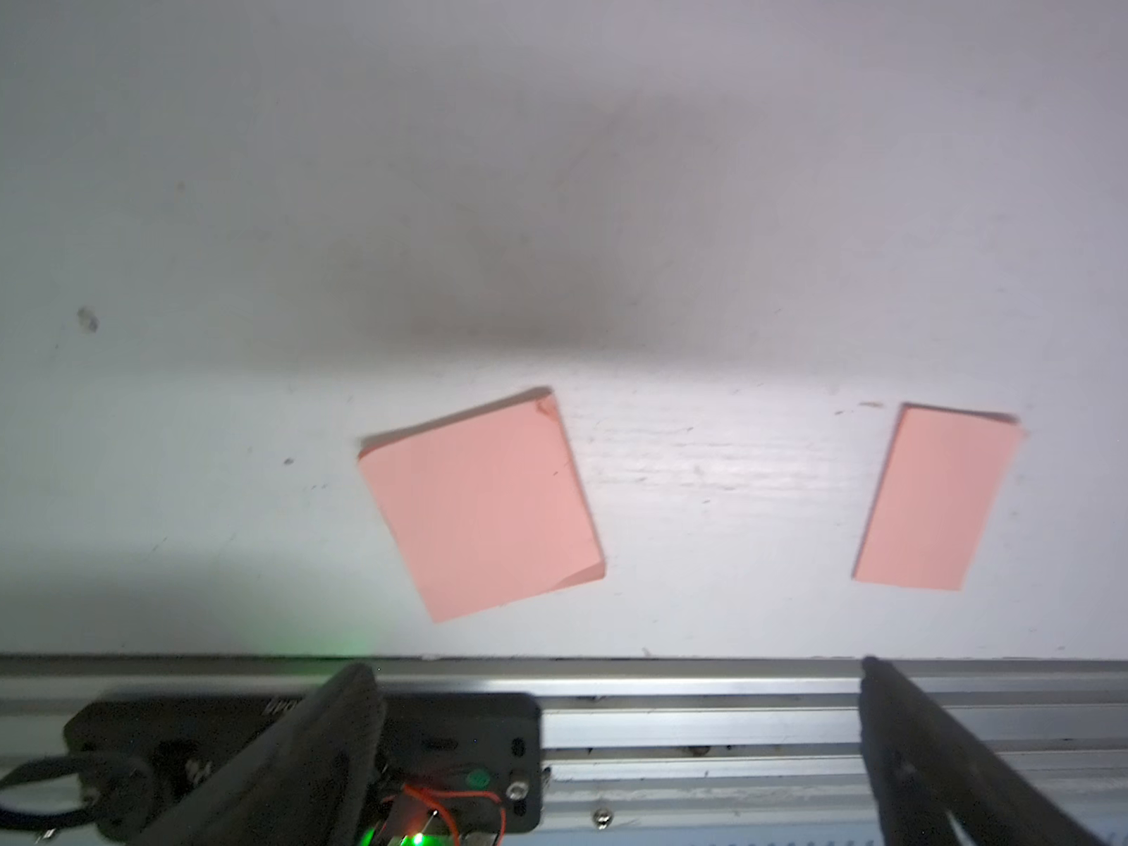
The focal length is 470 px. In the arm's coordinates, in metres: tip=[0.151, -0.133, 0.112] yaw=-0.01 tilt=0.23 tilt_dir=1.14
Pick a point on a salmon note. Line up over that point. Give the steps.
Salmon note: at (954, 450)
Going straight down, the gripper lands at: (605, 480)
Error right in the picture ~ 0.147 m
Error up in the picture ~ 0.008 m
Picture right, in the arm's axes = (cos(yaw), sin(yaw)) = (cos(-0.01), sin(-0.01)) = (1.000, -0.010)
Picture up, in the arm's axes = (-sin(yaw), cos(yaw)) = (0.010, 1.000)
Move = error right * picture right + error up * picture up = 0.147 * (1.000, -0.010) + 0.008 * (0.010, 1.000) = (0.147, 0.007) m
Target = tip + move = (0.151, -0.133) + (0.147, 0.007) = (0.298, -0.126) m
Distance to move = sqrt(0.147**2 + 0.007**2) = 0.147 m
Lined up before moving (within 0.02 m)? 0.147 >= 0.02, so no
